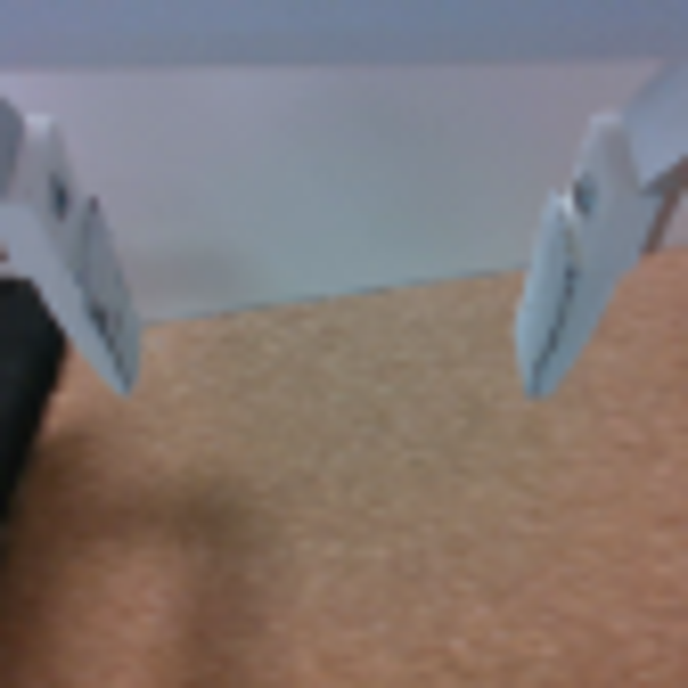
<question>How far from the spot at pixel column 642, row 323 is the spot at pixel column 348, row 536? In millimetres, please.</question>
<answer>about 210 millimetres</answer>
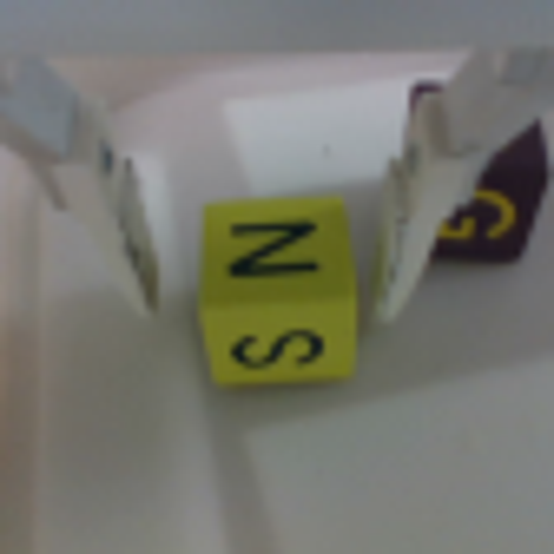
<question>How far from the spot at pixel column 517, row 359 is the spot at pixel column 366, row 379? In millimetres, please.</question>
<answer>about 39 millimetres</answer>
